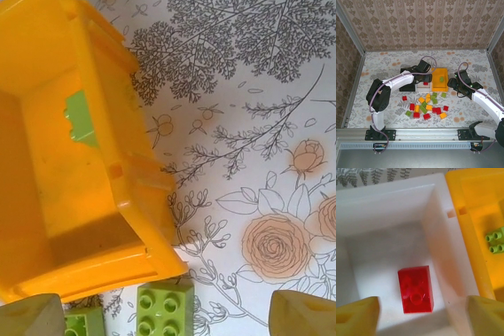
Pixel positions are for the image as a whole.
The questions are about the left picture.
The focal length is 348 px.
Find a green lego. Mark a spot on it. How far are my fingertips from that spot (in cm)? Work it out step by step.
Where the fingertips would meet: at (166, 308), depth ≈ 9.3 cm
Green lego: at (166, 309), depth ≈ 20.5 cm
Forward = object depth - fingertip depth = 20.5 - 9.3 = 11.2 cm
Right of the fingertips ≈ 0.1 cm
Down from the fingertips ≈ 4.3 cm
Distance = sqrt(forward^2 + right^2 + down^2) = sqrt(11.2^2 + 0.1^2 + 4.3^2) = 12.0 cm
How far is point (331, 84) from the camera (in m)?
0.202
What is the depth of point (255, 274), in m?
0.208
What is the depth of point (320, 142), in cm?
20.1
